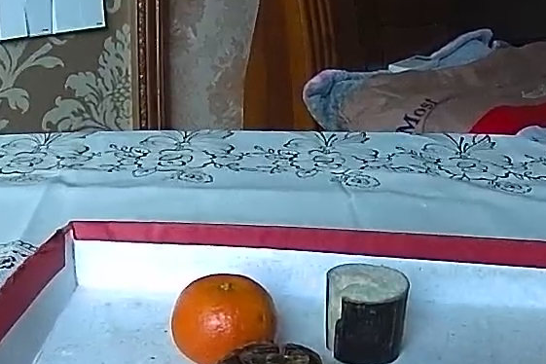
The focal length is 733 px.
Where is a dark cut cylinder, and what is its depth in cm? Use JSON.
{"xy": [366, 314], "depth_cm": 29.2}
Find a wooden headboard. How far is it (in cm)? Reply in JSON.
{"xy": [413, 3], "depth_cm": 145.5}
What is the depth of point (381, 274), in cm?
30.8
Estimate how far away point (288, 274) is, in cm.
35.4
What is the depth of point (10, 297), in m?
0.293
